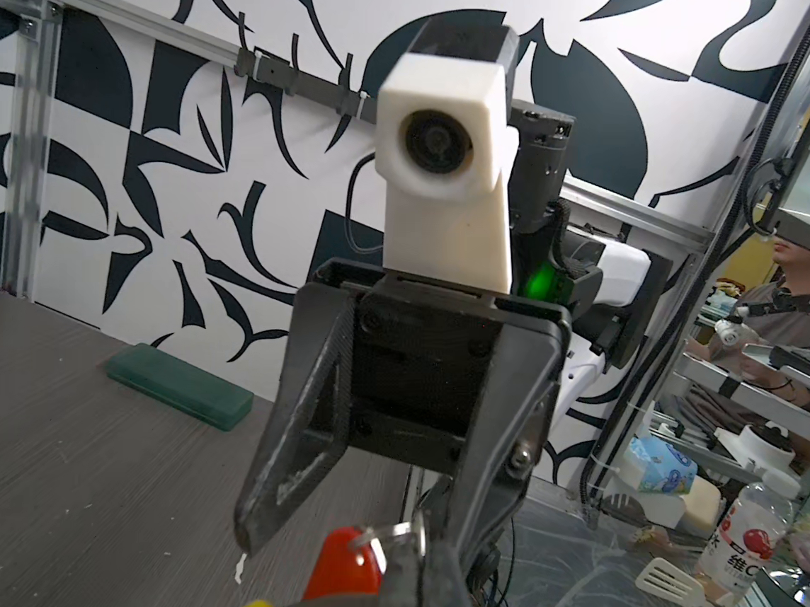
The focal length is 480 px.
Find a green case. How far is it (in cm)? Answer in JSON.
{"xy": [141, 367], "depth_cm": 67.2}
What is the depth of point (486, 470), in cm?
13.0
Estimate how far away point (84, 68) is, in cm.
72.1
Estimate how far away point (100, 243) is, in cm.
79.0
